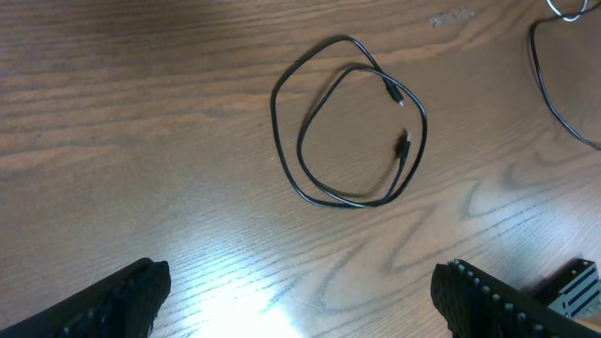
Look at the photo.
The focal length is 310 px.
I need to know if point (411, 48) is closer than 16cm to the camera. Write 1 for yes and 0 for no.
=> 0
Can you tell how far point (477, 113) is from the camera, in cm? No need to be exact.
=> About 42cm
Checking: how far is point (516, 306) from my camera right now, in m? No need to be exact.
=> About 0.07m
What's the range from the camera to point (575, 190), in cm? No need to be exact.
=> About 51cm
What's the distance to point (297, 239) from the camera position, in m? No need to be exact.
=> About 0.33m
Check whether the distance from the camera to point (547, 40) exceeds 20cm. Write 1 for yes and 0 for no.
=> 1
